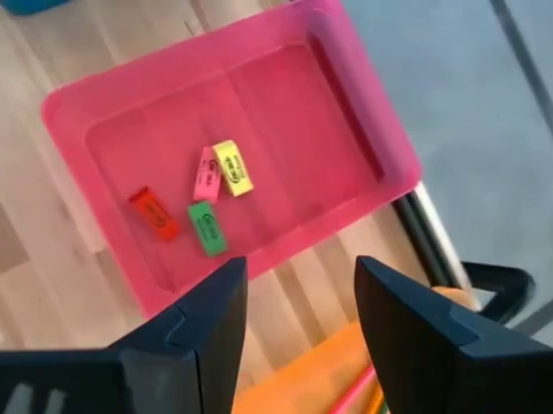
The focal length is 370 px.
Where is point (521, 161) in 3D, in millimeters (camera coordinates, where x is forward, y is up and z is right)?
(1502, 182, 980)

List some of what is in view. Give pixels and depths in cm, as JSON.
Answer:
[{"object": "pink bin", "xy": [357, 93], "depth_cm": 35.1}]

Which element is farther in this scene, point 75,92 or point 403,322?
point 75,92

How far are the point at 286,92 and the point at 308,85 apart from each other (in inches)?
0.96

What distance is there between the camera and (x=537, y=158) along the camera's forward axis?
4.997 feet

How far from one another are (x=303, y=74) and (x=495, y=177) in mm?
1368

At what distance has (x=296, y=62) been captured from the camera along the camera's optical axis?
0.373 meters

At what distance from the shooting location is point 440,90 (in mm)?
1433

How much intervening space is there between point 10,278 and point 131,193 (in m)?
0.117

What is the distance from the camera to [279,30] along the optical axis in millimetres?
346

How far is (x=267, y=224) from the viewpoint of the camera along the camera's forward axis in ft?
1.163

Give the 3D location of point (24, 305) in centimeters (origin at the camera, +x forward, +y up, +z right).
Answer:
(29.9, -8.1, -20.6)

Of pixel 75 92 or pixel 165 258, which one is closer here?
pixel 75 92

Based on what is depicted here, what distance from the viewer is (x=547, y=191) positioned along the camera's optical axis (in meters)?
1.523

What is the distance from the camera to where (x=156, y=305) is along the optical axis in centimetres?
32.4

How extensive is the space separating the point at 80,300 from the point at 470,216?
4.692 ft

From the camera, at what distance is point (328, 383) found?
1.175 feet

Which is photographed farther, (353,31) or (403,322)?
(353,31)
